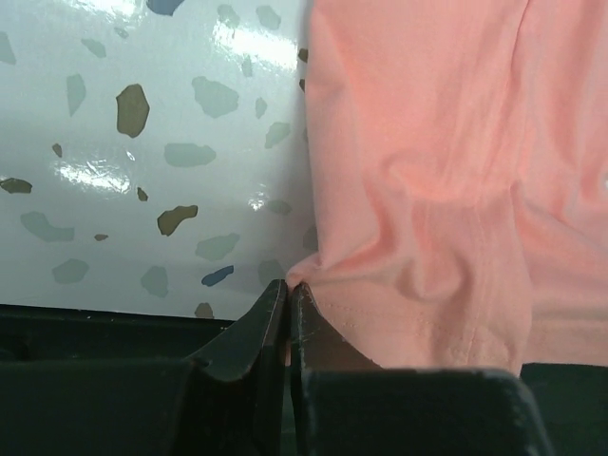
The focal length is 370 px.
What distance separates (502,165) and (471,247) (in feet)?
0.156

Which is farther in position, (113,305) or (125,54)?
(113,305)

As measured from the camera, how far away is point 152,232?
0.163m

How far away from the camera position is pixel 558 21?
0.608 feet

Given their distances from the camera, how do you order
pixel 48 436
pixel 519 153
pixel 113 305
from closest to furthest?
1. pixel 48 436
2. pixel 113 305
3. pixel 519 153

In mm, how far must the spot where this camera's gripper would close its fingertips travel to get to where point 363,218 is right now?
43

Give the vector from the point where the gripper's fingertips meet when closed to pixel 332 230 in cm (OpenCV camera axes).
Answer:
(1.7, -2.5, 0.1)

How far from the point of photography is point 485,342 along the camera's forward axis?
0.607 feet

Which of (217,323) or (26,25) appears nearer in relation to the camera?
(26,25)

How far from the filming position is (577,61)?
0.190 meters

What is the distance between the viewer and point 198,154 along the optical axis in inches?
6.27

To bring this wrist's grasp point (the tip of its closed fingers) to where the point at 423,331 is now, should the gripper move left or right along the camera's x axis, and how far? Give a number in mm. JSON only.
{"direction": "right", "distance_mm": 63}

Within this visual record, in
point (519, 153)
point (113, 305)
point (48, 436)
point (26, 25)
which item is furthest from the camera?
point (519, 153)

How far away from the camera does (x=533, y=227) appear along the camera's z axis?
0.192 metres

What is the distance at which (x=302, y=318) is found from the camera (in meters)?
0.103

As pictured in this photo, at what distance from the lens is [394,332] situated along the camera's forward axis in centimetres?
17.5

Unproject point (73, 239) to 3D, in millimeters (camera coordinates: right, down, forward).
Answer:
(-100, 4, 154)

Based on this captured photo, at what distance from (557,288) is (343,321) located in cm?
12.4

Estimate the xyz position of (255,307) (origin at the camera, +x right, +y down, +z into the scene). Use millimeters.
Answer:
(-17, 23, 114)

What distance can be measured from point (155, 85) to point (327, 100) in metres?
0.070

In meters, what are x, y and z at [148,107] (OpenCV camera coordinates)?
(-0.065, -0.050, 0.149)

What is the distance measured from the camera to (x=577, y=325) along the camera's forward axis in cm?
21.3

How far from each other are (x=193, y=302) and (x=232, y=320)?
0.071 feet

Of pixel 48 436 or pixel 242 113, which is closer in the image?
pixel 48 436

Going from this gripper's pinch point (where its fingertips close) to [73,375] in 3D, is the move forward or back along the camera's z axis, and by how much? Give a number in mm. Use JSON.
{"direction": "back", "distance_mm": 115}

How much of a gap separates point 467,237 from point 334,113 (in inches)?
3.45

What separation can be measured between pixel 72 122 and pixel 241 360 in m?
0.124
